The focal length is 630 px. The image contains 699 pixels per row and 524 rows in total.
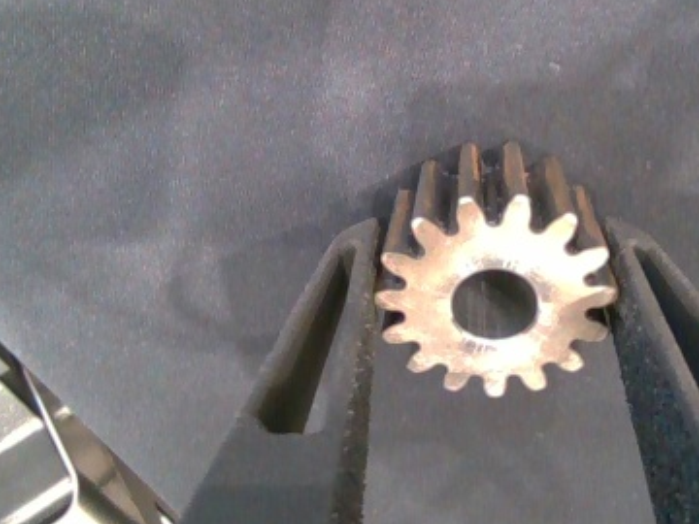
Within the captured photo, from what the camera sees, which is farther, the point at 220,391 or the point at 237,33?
the point at 220,391

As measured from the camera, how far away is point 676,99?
10.5cm

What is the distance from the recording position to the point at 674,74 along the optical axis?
0.103 m

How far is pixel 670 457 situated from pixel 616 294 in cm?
3.0

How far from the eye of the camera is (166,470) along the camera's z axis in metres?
0.177

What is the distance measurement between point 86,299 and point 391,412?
7.5 cm

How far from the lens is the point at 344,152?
122 millimetres

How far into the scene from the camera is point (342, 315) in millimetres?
97

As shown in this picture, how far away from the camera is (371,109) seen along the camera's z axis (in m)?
0.117

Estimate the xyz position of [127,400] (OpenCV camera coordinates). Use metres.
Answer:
(-0.055, 0.035, 0.166)

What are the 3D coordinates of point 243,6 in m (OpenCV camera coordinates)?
(-0.018, -0.044, 0.112)

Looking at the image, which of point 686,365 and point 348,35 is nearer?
point 686,365

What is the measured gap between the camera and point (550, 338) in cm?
10.7

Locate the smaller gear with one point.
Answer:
[494, 303]

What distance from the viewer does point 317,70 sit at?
115 millimetres

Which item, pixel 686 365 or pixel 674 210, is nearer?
pixel 686 365
